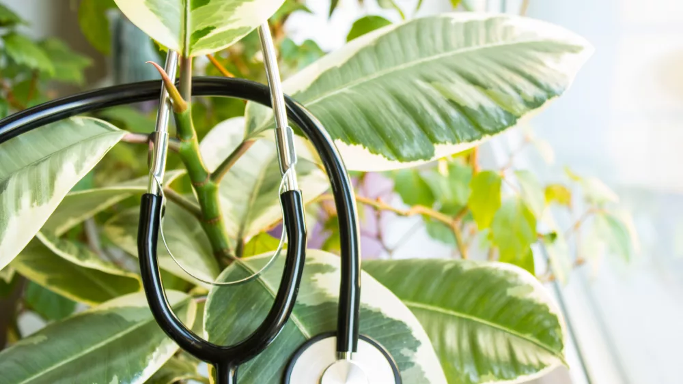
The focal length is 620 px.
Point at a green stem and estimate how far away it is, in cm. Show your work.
Position in the image: (202, 185)
Endpoints: (180, 113), (225, 259)
Size in the image = √((225 - 180)² + (259 - 113)²) = 153 px
True size ≈ 6.5 cm
Distance from the camera = focal length · true size / size in the image = 620 · 6.5 / 153 = 26.3 cm
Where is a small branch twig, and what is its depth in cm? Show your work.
Position in the image: (413, 213)
Endpoints: (319, 196), (460, 230)
Size in the image = √((460 - 319)² + (230 - 196)²) = 145 px
True size ≈ 9.7 cm
Distance from the camera = focal length · true size / size in the image = 620 · 9.7 / 145 = 41.5 cm
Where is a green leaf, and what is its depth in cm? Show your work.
Position in the image: (431, 86)
Endpoints: (248, 127), (589, 50)
Size in the image = √((589 - 248)² + (127 - 50)²) = 350 px
True size ≈ 14.7 cm
Distance from the camera = focal length · true size / size in the image = 620 · 14.7 / 350 = 26.0 cm
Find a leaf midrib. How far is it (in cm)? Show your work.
Position in the image: (395, 69)
Endpoints: (255, 130), (546, 40)
Size in the image = √((546 - 255)² + (130 - 40)²) = 305 px
True size ≈ 13.4 cm
Distance from the camera = focal length · true size / size in the image = 620 · 13.4 / 305 = 27.2 cm
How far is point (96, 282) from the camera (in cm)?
34.3
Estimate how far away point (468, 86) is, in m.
0.26
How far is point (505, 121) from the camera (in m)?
0.25
